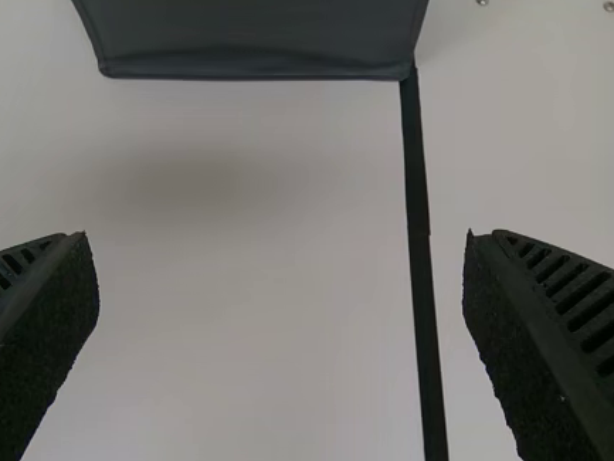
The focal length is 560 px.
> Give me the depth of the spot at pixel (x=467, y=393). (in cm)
42.2 cm.
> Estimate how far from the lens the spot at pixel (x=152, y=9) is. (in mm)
448 mm.
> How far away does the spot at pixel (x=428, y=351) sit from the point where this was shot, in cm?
43.4 cm.
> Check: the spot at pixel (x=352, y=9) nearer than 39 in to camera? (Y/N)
Y.
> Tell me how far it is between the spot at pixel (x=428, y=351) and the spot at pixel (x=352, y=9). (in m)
0.282 m.
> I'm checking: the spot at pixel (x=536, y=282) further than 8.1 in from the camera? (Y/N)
N.
